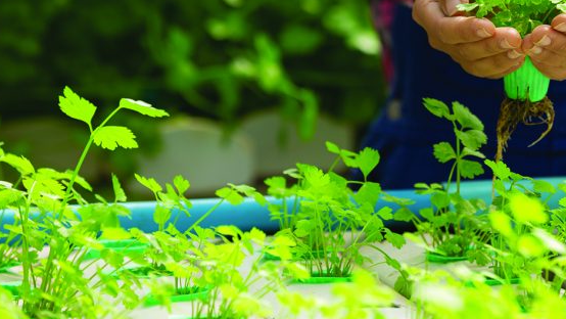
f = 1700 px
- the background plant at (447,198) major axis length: 12 centimeters.
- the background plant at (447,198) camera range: 132 centimeters.
